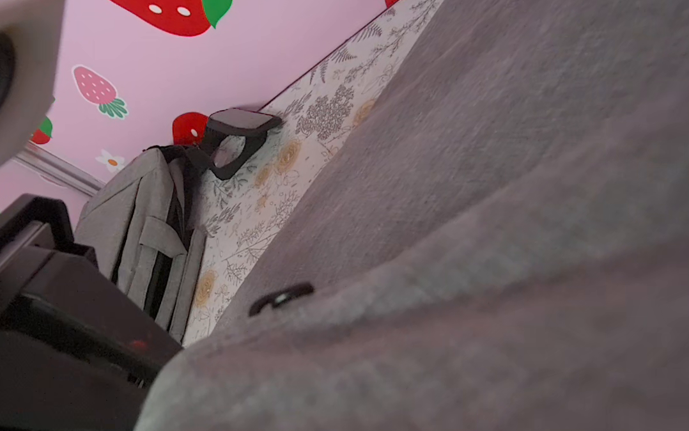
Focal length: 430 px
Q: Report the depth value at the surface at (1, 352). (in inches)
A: I'd say 3.3 inches.
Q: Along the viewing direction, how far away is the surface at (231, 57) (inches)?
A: Around 22.4 inches.
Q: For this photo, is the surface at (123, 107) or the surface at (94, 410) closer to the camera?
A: That would be the surface at (94, 410).
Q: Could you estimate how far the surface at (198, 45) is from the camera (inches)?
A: It's about 21.9 inches away.
